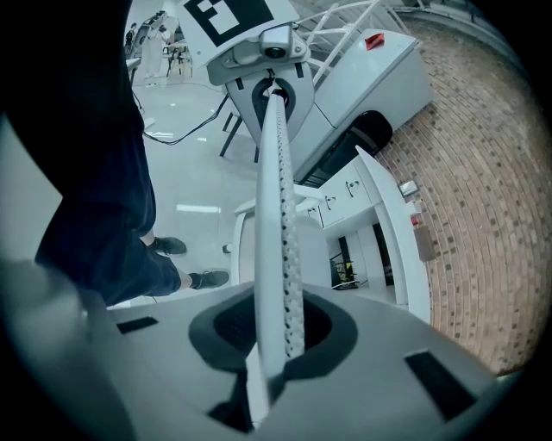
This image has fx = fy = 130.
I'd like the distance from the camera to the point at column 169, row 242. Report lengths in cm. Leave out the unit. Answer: 61.8
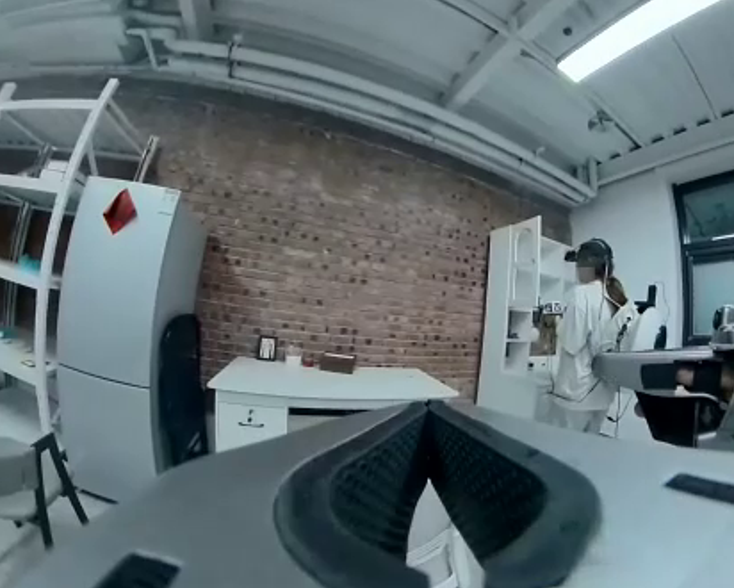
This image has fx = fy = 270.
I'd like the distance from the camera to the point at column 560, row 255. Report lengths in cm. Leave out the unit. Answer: 196.4
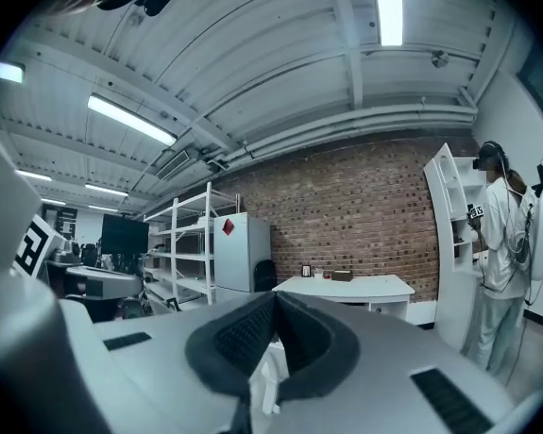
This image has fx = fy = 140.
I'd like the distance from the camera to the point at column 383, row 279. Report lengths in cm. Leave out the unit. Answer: 108.9
